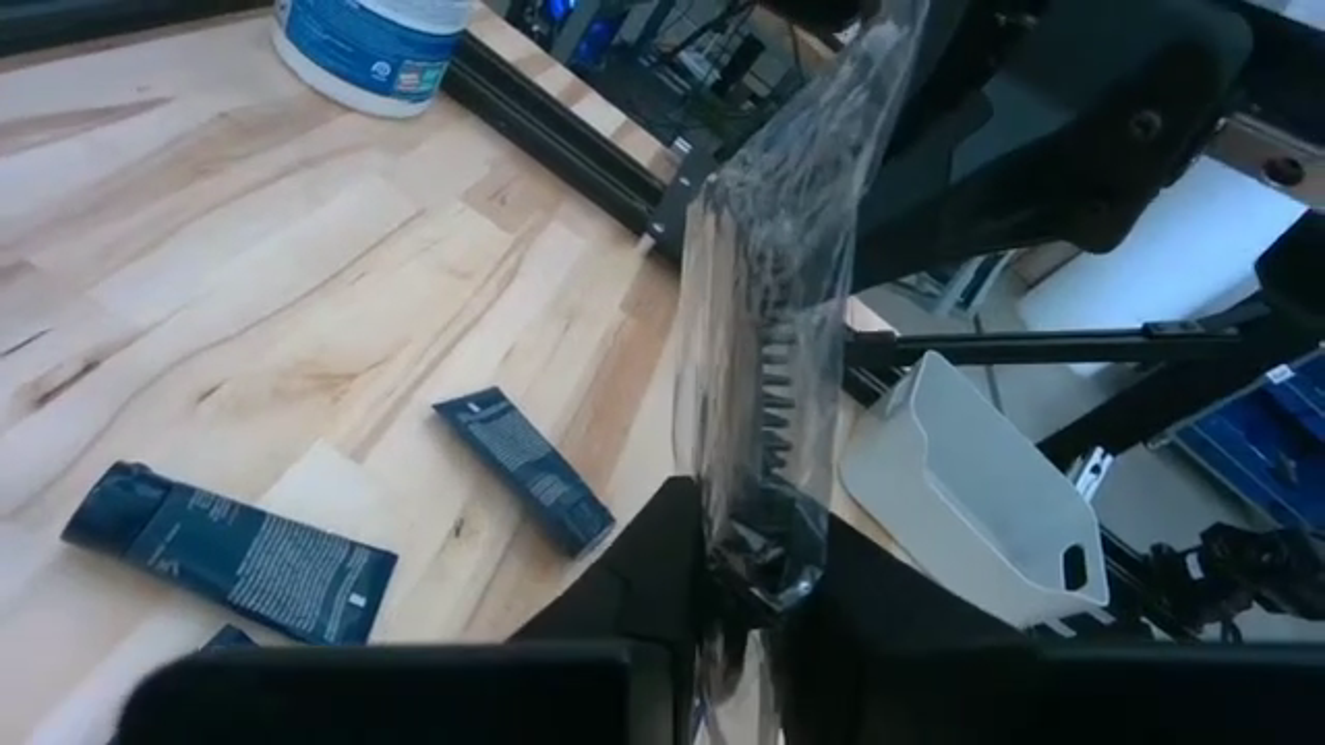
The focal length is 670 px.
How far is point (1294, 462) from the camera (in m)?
4.157
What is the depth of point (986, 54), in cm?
14.2
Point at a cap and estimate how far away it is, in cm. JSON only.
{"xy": [127, 497], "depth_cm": 21.5}
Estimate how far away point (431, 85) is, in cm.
46.9
